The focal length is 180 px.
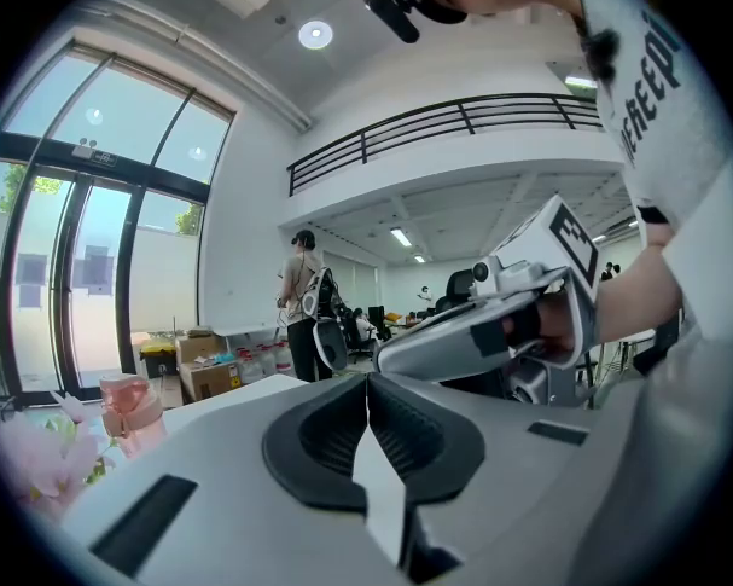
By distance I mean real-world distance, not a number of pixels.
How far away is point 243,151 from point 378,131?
2.11 m

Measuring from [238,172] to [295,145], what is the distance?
5.168 feet

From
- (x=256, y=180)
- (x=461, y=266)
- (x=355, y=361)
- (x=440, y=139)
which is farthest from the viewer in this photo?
(x=461, y=266)

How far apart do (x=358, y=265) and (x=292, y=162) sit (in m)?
3.04

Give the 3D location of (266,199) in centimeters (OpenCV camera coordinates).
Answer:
(-160.1, -147.9, 249.7)

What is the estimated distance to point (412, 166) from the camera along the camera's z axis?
177.5cm

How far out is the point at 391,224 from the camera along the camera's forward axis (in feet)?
10.96

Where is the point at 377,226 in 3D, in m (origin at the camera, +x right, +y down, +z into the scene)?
(0.223, -1.367, 3.595)

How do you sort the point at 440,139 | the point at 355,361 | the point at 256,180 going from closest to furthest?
1. the point at 440,139
2. the point at 256,180
3. the point at 355,361

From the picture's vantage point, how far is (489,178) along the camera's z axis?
197.1 centimetres

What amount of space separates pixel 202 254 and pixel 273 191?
5.072ft

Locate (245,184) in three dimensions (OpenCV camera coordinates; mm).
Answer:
(-1807, -1617, 2176)

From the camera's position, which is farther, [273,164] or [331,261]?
[331,261]

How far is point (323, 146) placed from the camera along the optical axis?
2.51 metres

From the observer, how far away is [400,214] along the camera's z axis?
9.488ft

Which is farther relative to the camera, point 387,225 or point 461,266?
point 461,266

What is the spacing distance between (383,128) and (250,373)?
11.624ft

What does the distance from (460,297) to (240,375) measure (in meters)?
1.92

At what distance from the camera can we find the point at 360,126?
231.6 centimetres

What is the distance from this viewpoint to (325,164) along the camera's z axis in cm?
251.9

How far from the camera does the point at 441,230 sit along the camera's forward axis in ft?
12.83

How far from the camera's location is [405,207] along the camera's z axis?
2.68 meters

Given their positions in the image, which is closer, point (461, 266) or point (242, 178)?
point (242, 178)
